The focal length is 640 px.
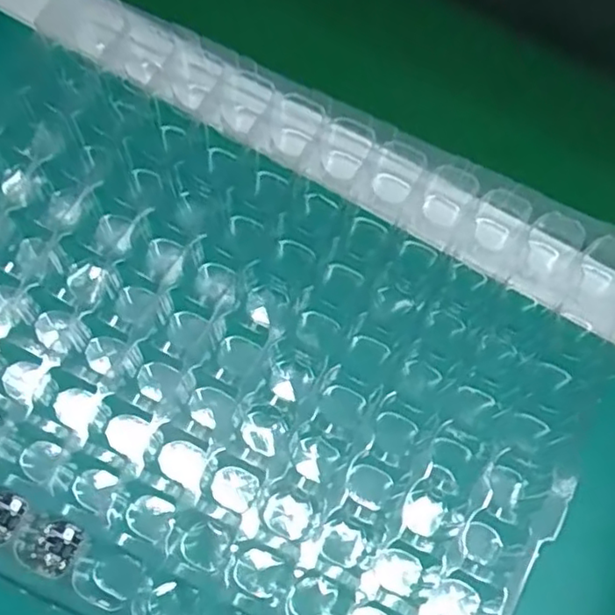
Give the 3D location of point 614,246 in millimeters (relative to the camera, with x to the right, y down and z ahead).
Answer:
(162, -28, 362)

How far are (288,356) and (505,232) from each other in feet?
0.478

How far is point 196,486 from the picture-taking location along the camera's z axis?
312 millimetres

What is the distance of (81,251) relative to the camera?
34.6 cm

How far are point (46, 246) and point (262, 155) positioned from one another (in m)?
0.129

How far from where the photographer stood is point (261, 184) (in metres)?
0.390

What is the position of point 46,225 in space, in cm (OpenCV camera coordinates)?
(-14.2, -4.2, 34.8)

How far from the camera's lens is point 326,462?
330mm

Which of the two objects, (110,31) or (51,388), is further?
(110,31)

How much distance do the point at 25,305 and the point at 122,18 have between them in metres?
0.174

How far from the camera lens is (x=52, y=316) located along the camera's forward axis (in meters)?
0.335

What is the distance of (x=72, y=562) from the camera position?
285 millimetres

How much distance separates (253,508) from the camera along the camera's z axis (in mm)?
310

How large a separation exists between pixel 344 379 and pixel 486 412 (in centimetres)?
8.1

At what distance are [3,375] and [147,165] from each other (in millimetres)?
142

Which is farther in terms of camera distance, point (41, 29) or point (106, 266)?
point (41, 29)

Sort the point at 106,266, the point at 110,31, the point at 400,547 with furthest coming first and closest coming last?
the point at 110,31, the point at 106,266, the point at 400,547

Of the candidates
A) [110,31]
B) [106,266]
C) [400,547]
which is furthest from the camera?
[110,31]

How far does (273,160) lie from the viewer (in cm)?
38.2

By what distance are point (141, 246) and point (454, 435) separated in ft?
0.653

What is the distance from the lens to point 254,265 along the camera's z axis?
361 millimetres

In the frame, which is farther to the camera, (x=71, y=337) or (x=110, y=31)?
(x=110, y=31)

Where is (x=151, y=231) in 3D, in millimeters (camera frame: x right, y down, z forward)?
(-86, -39, 355)
